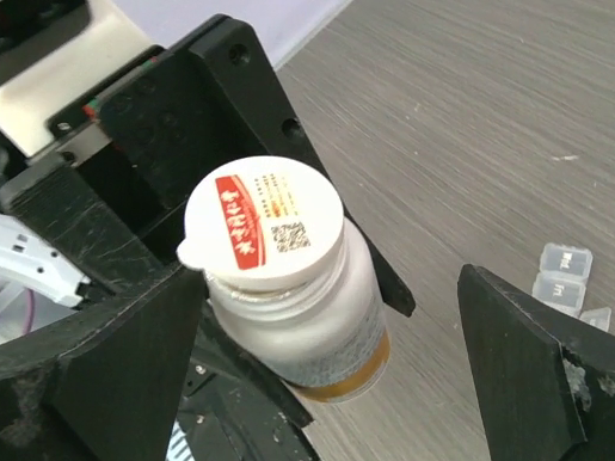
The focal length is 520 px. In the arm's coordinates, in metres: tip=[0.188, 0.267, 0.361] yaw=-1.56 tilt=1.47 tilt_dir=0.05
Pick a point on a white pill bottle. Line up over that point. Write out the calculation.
White pill bottle: pixel (275, 245)
Going straight down, the gripper lands at: (325, 275)
Offset right in the image: about -0.002 m
Offset up in the image: about -0.004 m
Image right, in the arm's axes = (cos(yaw), sin(yaw)) = (cos(-1.56), sin(-1.56)) = (0.011, -1.000)
Image up, in the arm's axes = (-sin(yaw), cos(yaw)) = (1.000, 0.011)
Move = offset right * image right + offset up * image up = -0.002 * (0.011, -1.000) + (-0.004) * (1.000, 0.011) = (-0.004, 0.002) m
Goal = tip + move = (0.188, 0.267) + (-0.004, 0.002) = (0.184, 0.269) m
Distance to move = sqrt((-0.004)^2 + 0.002^2) = 0.004 m
Lined up already (within 0.02 m)? 0.004 < 0.02, so yes
